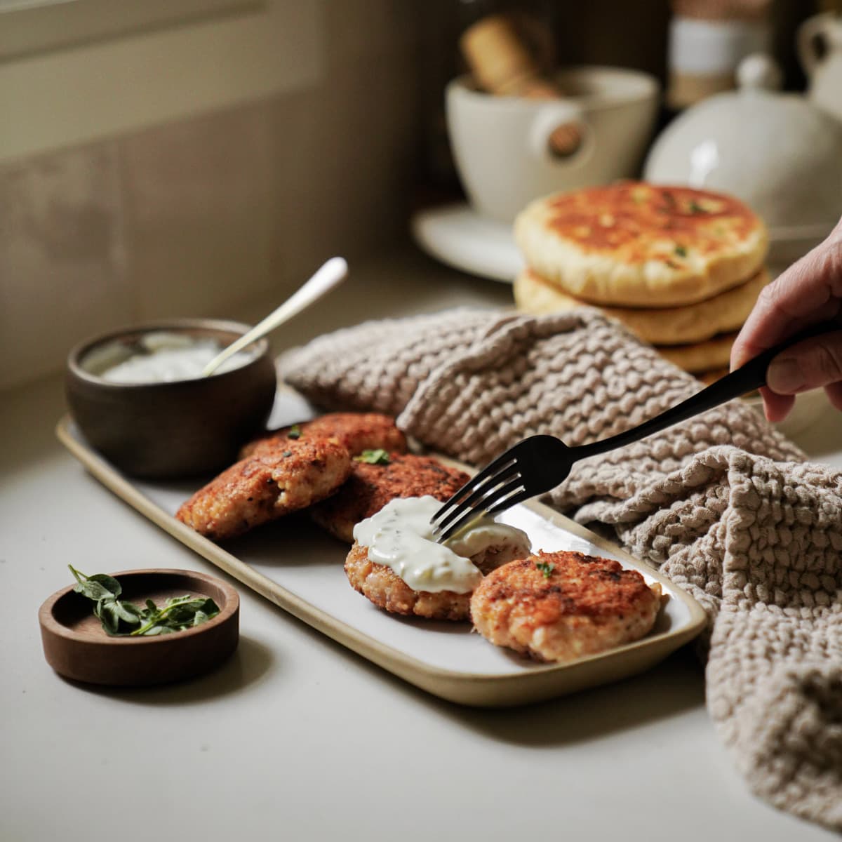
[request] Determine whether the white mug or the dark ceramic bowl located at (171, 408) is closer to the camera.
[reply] dark ceramic bowl
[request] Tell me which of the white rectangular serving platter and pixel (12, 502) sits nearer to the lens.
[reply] white rectangular serving platter
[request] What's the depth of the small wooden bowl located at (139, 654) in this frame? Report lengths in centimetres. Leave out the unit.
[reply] 70.1
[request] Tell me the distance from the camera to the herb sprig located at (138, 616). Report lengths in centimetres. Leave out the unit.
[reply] 72.4
